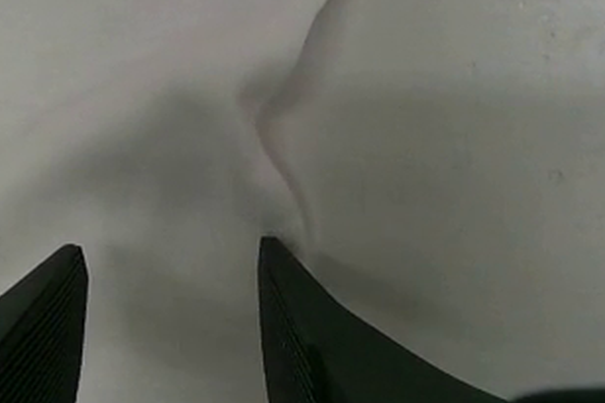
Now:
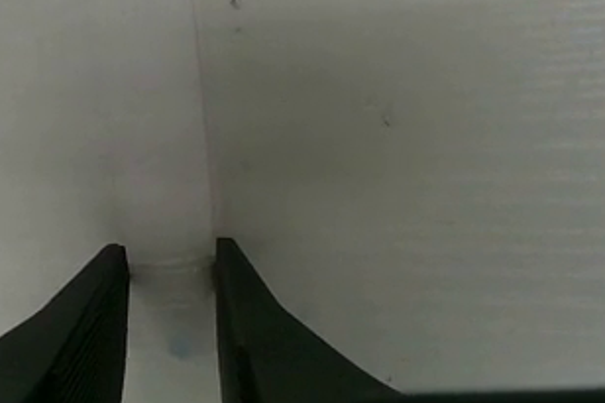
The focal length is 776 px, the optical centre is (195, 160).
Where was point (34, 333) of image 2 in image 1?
on the gripper
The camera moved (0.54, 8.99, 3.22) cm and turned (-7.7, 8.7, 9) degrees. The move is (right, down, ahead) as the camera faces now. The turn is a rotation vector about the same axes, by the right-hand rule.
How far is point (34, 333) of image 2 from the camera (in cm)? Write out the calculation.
Match in image 1: it moves with the camera, so can't triangulate
Estimated depth ≈ 10.0 cm
